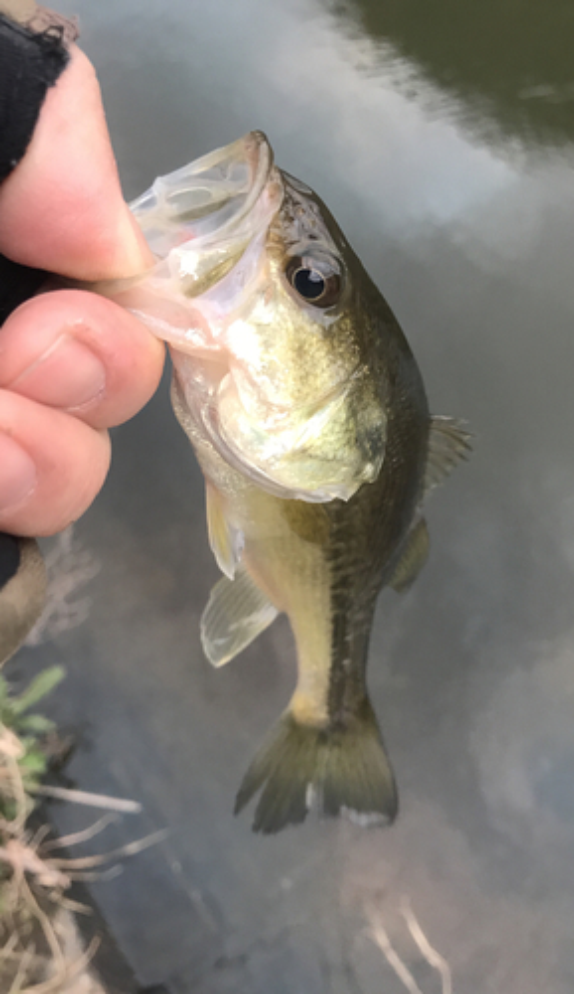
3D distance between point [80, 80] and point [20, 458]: 2 inches
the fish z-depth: 4 inches
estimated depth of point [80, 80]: 3 inches
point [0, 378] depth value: 3 inches
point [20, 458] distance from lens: 4 inches
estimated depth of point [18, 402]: 4 inches
